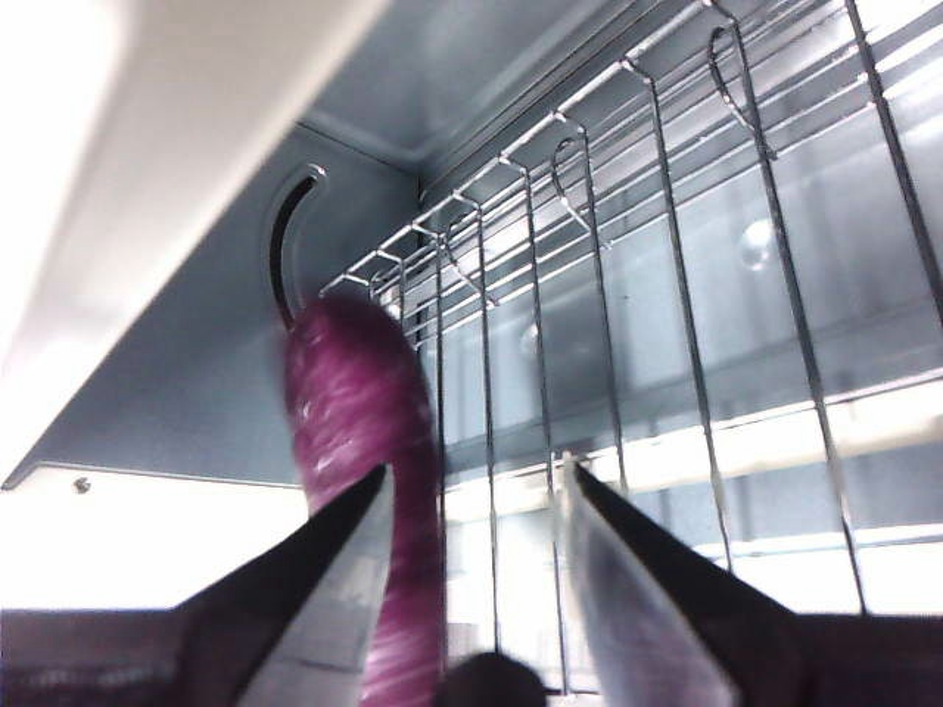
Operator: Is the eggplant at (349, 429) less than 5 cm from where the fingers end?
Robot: nope
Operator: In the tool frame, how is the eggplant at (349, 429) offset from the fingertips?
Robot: 4.1 cm left, 2.2 cm down and 7.3 cm forward
